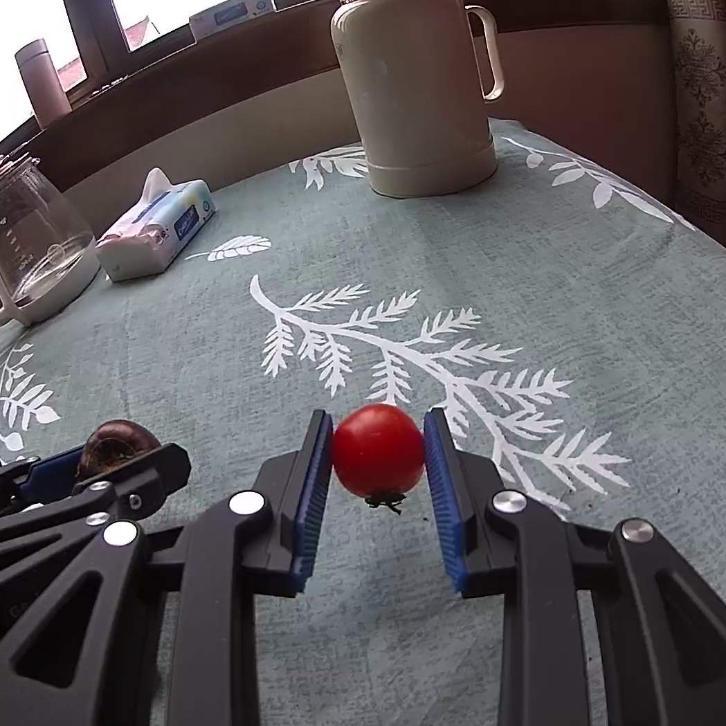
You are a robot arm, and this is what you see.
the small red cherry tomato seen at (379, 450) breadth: 3 cm
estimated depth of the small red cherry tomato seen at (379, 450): 11 cm
